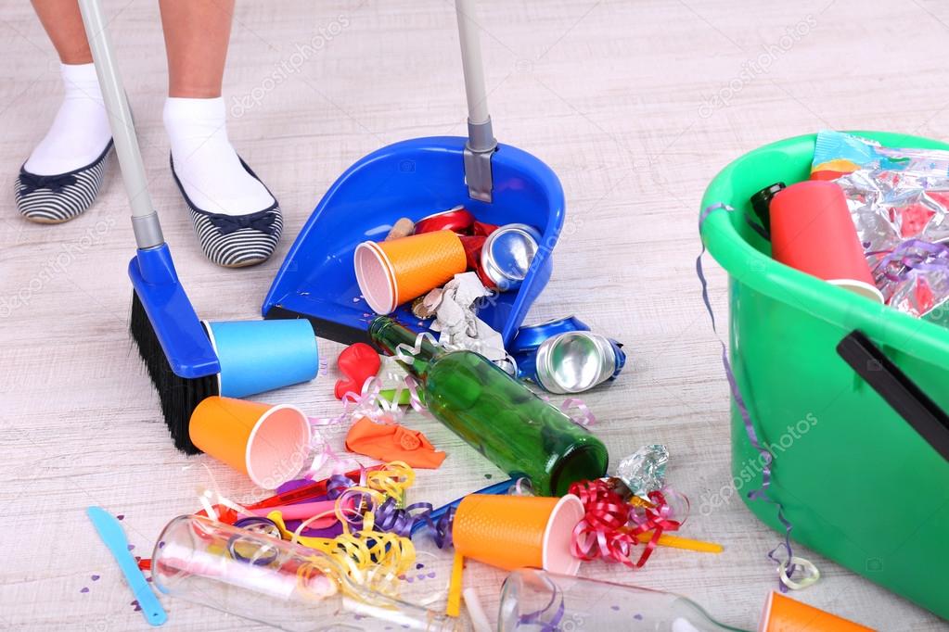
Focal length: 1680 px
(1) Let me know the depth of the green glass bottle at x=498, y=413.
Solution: About 46.5 in.
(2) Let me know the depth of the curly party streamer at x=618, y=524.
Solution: About 43.7 in.
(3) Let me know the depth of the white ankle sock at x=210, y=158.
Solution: About 57.9 in.
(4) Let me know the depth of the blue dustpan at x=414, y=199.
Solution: About 55.8 in.
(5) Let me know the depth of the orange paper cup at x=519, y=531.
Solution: About 42.8 in.
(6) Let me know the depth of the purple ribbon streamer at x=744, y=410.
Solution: About 43.2 in.
